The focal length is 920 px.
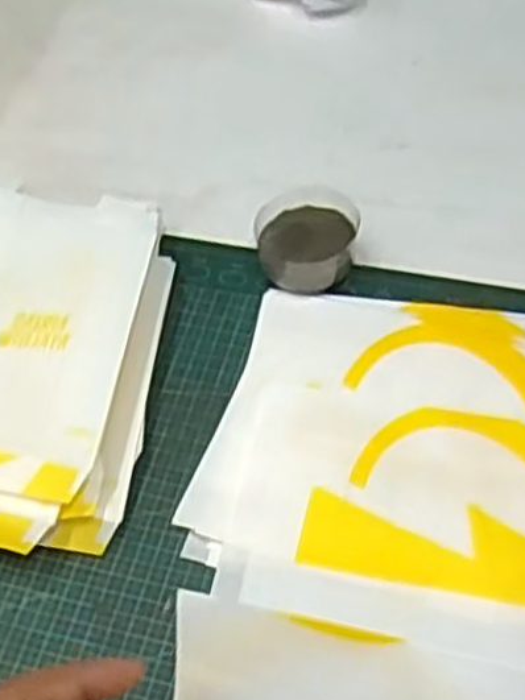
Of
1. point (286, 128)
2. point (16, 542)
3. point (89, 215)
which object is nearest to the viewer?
point (16, 542)

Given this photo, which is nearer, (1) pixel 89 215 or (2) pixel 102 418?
(2) pixel 102 418

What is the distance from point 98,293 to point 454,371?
20.8 cm

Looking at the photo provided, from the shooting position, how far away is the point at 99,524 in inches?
18.82

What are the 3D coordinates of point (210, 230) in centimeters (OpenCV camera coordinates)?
(-3.5, -7.9, 63.9)

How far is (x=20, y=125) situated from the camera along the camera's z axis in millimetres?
718

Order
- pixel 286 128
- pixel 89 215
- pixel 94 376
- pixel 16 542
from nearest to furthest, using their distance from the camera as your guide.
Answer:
pixel 16 542 < pixel 94 376 < pixel 89 215 < pixel 286 128

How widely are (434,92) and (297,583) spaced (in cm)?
41.0

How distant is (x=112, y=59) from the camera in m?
0.76

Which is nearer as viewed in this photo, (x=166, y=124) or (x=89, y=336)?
(x=89, y=336)

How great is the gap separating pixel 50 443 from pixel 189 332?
0.433ft

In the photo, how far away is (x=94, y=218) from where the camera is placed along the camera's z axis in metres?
0.57

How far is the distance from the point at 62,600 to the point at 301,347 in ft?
0.67

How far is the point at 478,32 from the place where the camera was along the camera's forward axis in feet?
2.48

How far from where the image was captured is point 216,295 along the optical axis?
59.6 centimetres

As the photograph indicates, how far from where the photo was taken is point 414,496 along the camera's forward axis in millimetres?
484

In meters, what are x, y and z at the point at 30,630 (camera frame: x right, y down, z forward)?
(-0.120, 0.145, 0.459)

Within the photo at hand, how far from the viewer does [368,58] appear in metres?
0.74

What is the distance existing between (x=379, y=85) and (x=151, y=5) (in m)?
0.21

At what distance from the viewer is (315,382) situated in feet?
1.77

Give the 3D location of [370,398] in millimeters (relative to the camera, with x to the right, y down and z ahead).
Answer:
(61, 28, 527)

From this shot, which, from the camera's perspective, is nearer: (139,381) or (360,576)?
(360,576)

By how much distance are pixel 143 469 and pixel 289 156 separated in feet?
0.93
